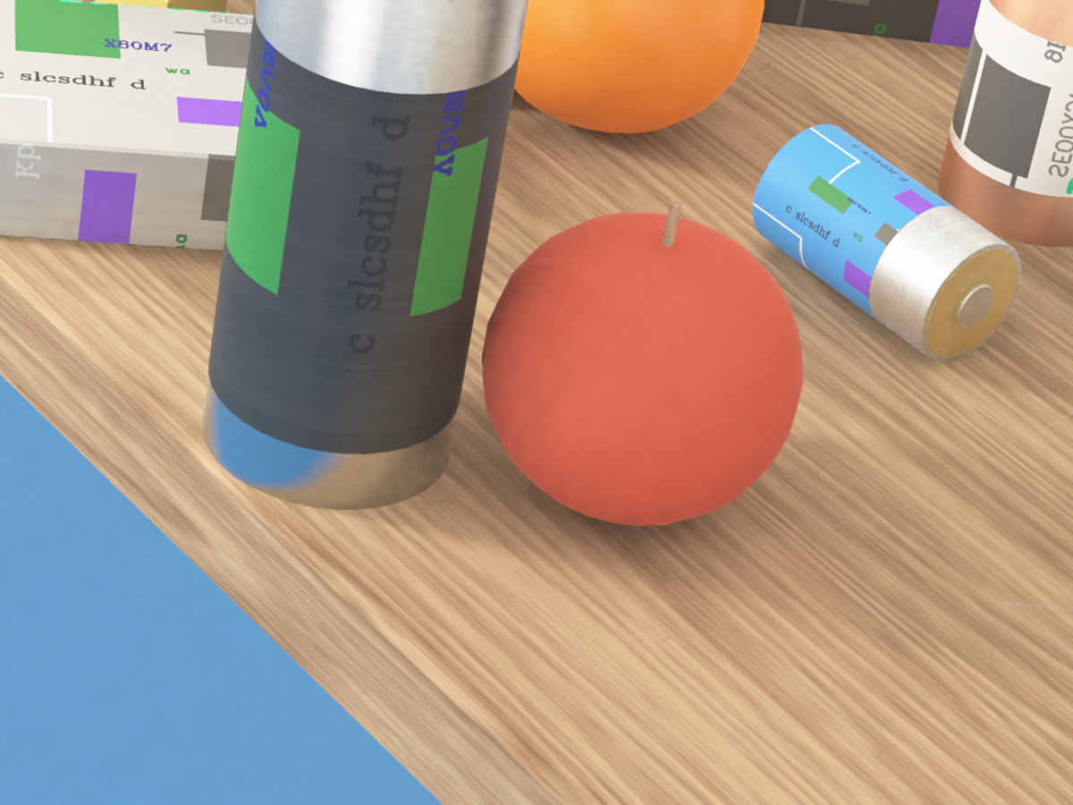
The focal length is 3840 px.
- camera to the point at 836,183 distance pls
Measure in millimeters.
- 929 millimeters
- camera to the battery @ 886,242 distance pls
Measure in millimeters.
- 916 millimeters
- camera to the point at 521,91 distance pls
Measure in millimeters.
- 976 millimeters
- camera to the point at 228,226 distance pls
Measure in millimeters.
- 824 millimeters
- camera to the point at 703,40 distance pls
Measure in millimeters.
- 957 millimeters
